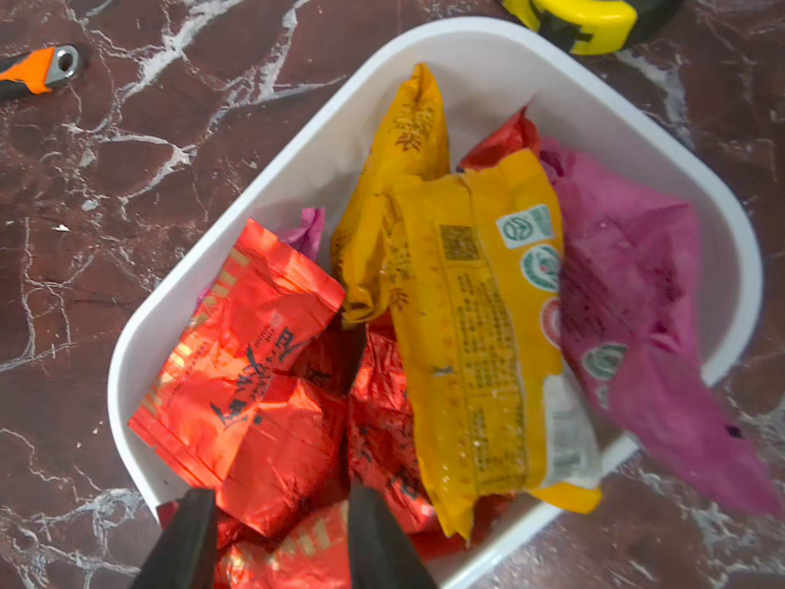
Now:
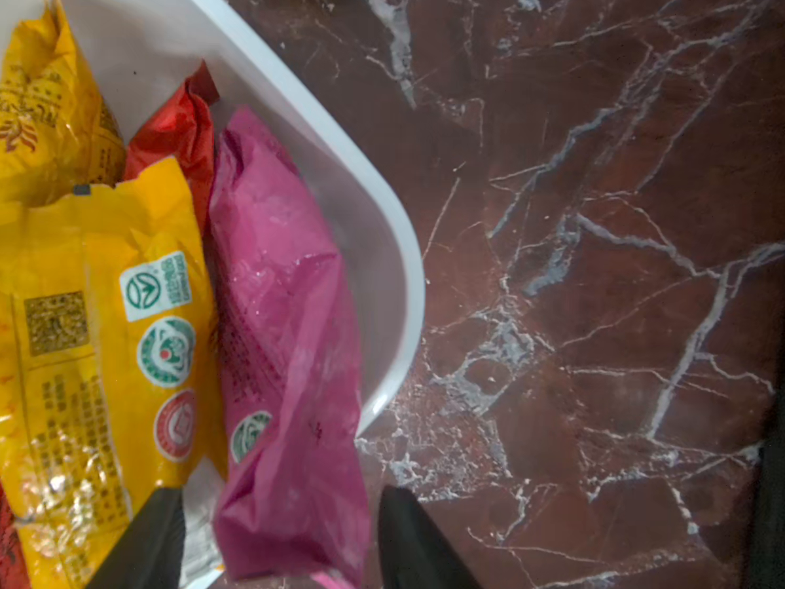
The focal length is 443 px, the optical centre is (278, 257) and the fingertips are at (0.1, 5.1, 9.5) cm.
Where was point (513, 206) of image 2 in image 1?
out of view
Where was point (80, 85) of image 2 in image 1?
[441, 118]
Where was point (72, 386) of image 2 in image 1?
[475, 282]
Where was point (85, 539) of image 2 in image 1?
[485, 396]
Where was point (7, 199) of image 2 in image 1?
[411, 174]
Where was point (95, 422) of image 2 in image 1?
[496, 306]
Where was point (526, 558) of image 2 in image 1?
out of view
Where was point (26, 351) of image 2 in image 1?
[443, 256]
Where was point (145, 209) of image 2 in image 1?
[506, 182]
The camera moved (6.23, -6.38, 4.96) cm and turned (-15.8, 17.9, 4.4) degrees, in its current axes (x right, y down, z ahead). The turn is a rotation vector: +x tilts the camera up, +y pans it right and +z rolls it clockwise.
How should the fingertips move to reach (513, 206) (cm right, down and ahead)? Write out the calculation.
In image 1: out of view, so can't triangulate
Depth ≈ 19.4 cm
Right of the camera = (x − centre x) × depth / focal length = (513 − 278) × 19.4 / 443 = 10.3 cm
Down from the camera = (y − centre y) × depth / focal length = (206 − 257) × 19.4 / 443 = -2.2 cm
From the fingertips = (right, down, depth) − fingertips = (10.3, -2.2, 19.4) − (0.1, 5.1, 9.5) = (10.2, -7.3, 9.9) cm
If I closed now, would that point be between the fingertips? no
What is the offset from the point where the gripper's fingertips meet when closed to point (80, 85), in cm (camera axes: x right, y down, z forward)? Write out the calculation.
In image 1: (441, 118)
Lens distortion: small
Corrected for the turn = (441, 118) rotated by (15.8, -17.9, -4.4) degrees = (290, -27)
Shift in x = 290 − 80 = 210 px
Pixels from centre = 290 − 278 = 12 px
Depth = (focal length × move right − pixels from centre × move ahead) / shift = (443 × 6.23 − 12 × 4.96) / 210 = (2759.89 − 59.52) / 210 = 2700.37 / 210 = 12.9 cm
Right of the camera ≈ -5.8 cm
Down from the camera ≈ -4.7 cm
From the fingertips = (right, down, depth) − fingertips = (-5.8, -4.7, 12.9) − (0.1, 5.1, 9.5) = (-5.9, -9.8, 3.4) cm
If I closed now, would that point be between the fingertips? no
